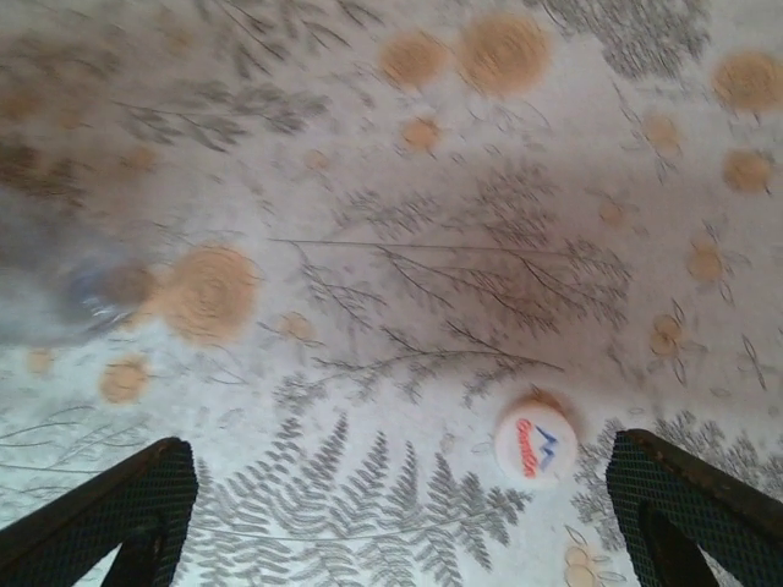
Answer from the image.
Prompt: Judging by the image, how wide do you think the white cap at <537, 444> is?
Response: Approximately 3 cm.

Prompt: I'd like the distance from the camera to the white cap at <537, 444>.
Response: Approximately 18 cm.

